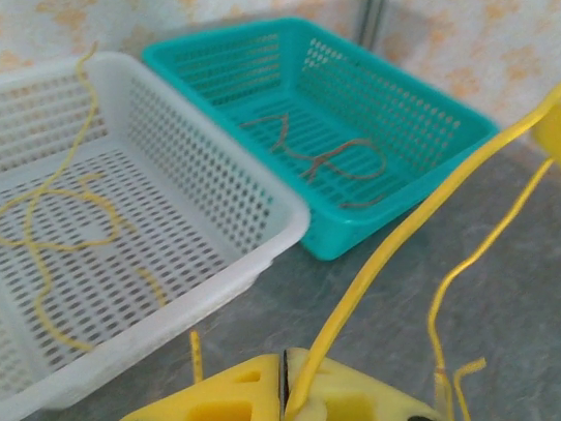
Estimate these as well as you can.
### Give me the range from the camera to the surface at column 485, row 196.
20.4in

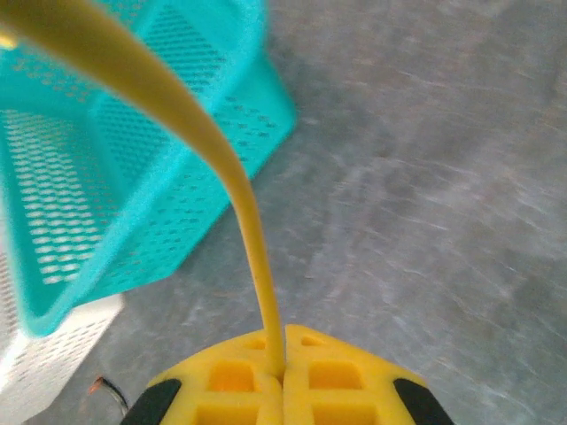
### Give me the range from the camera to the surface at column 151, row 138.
14.5in

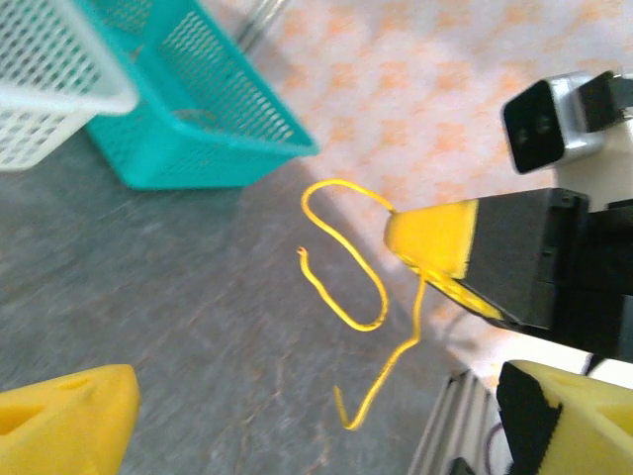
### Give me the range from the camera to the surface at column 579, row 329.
6.1in

